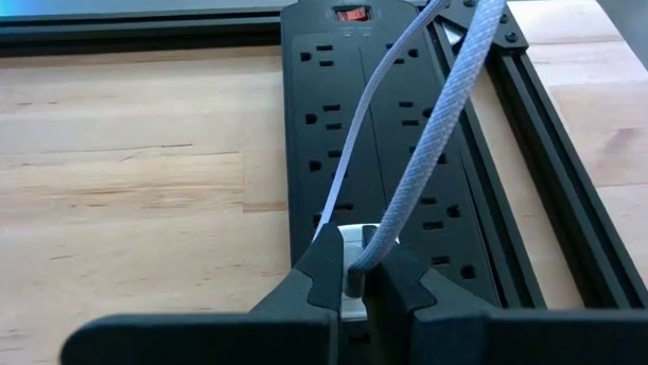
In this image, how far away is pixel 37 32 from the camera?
24.1 cm

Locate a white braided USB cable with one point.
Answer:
[426,139]

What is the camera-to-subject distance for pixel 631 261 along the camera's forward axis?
0.186 metres

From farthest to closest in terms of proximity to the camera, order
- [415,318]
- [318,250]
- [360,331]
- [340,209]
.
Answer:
[340,209] > [360,331] > [318,250] > [415,318]

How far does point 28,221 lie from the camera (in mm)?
197

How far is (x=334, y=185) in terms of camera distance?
17.3 cm

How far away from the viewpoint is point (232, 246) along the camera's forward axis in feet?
0.648

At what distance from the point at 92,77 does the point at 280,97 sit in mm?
137

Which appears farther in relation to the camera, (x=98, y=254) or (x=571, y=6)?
(x=571, y=6)

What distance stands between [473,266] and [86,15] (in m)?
0.306

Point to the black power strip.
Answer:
[406, 150]

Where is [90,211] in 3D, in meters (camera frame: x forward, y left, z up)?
(0.202, 0.139, -0.017)

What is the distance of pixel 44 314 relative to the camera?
0.176m

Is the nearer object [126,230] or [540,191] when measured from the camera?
[126,230]

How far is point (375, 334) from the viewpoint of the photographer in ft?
0.265

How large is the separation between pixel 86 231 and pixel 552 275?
0.270 m

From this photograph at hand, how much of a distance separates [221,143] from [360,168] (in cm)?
10.0

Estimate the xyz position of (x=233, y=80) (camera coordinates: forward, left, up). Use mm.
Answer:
(252, 66, 75)

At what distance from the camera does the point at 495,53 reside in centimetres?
25.5
